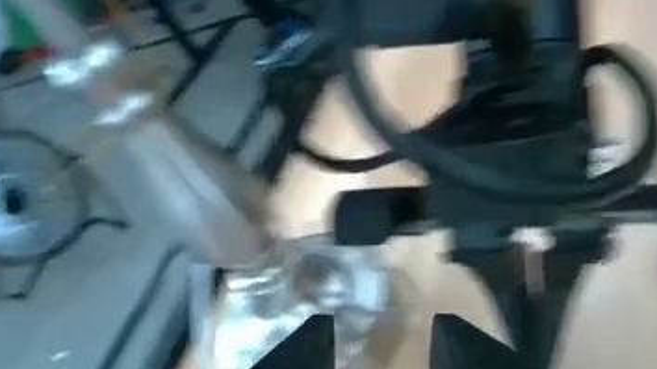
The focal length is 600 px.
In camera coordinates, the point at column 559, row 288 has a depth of 0.271 m.
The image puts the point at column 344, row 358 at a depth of 0.362 m.
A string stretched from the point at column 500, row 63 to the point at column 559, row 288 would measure 0.106 m.
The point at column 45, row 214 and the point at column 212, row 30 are 1.583 m apart.
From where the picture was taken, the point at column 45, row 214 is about 2.348 m away.
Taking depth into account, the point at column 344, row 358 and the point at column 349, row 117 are 0.299 m apart.
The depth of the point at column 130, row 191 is 2.601 m.
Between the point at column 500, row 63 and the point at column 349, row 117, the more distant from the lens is the point at column 349, row 117.
